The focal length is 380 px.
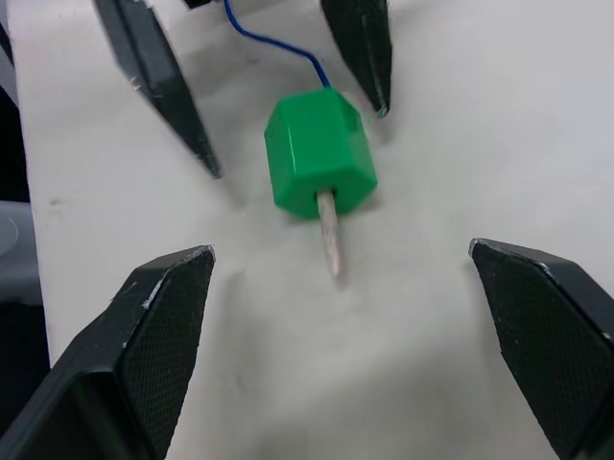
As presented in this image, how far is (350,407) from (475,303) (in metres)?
0.046

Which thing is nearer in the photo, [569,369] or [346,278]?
[569,369]

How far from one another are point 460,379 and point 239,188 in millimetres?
91

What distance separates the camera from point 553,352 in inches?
2.67

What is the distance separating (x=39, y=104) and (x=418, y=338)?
18.7cm

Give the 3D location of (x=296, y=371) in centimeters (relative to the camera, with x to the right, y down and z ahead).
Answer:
(-0.3, 4.0, 10.4)

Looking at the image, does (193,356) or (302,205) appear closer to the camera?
(193,356)

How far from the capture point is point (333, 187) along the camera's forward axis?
0.110 metres

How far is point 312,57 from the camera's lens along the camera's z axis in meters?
0.154

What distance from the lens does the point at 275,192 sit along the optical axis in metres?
0.115

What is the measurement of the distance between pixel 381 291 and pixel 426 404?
0.032m

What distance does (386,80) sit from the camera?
0.392 ft

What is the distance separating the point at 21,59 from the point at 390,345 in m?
0.224

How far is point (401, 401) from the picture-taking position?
0.097 m

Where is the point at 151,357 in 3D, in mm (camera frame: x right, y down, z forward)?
(-27, 22, 64)

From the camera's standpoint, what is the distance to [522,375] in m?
0.078

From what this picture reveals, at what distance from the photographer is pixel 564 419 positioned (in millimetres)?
66

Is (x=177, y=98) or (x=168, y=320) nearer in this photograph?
(x=168, y=320)

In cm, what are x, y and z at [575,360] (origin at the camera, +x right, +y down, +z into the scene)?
(4.5, 2.3, 6.3)

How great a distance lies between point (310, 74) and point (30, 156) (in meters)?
0.121

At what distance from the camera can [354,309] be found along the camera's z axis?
4.35 inches
